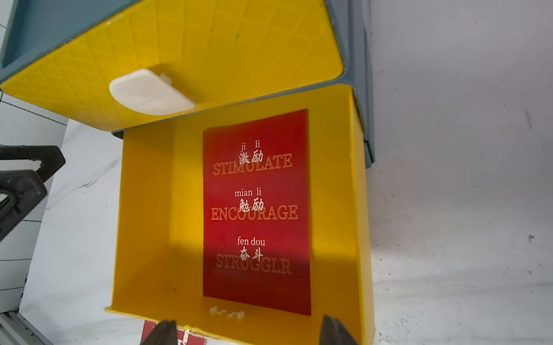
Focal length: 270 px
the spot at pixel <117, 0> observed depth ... 4 inches
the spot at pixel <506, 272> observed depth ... 8 inches
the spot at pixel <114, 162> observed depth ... 17 inches
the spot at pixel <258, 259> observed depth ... 8 inches
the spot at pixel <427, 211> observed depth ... 10 inches
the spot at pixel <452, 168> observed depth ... 10 inches
